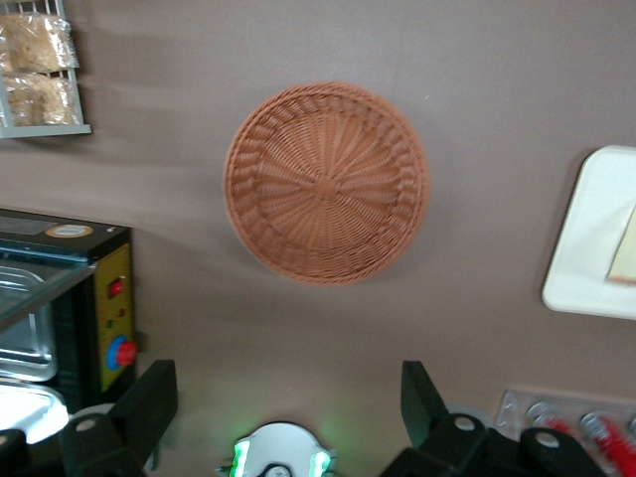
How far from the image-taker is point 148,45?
55.5cm

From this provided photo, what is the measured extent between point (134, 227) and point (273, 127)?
29.6 centimetres

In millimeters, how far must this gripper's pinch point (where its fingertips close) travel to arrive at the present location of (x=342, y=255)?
455

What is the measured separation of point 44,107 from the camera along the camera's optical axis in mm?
543

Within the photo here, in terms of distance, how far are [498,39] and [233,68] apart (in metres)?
0.373

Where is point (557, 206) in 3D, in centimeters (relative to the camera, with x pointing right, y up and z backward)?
(36.7, 5.8, -59.2)

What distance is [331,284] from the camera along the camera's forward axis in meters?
0.597

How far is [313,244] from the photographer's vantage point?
2.038 ft

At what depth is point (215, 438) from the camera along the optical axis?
78.4 cm

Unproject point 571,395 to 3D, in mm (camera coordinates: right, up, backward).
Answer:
(458, -276, -698)

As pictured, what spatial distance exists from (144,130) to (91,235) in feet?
0.589

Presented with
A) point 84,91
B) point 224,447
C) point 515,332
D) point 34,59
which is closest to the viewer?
point 34,59

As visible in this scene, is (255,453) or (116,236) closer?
(116,236)

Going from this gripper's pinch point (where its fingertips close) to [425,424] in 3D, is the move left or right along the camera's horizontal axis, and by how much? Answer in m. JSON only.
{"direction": "right", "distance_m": 0.044}

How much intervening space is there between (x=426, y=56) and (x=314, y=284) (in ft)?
1.207

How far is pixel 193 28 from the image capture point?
54.4 centimetres

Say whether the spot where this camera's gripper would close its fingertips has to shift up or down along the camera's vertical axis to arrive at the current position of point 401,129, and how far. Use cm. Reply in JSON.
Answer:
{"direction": "up", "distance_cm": 20.5}

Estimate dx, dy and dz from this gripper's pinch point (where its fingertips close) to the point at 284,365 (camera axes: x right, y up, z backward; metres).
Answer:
(-0.055, -0.174, -0.553)

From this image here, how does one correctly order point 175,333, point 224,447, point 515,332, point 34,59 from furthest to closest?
point 224,447, point 175,333, point 515,332, point 34,59

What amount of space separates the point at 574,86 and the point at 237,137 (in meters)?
0.478

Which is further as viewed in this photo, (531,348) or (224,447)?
(224,447)

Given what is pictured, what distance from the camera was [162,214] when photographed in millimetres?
637

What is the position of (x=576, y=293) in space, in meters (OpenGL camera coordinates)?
(0.423, -0.083, -0.633)

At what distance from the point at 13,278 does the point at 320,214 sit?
430mm

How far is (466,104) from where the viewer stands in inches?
21.80

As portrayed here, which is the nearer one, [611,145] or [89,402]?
[611,145]

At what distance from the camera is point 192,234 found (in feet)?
2.116
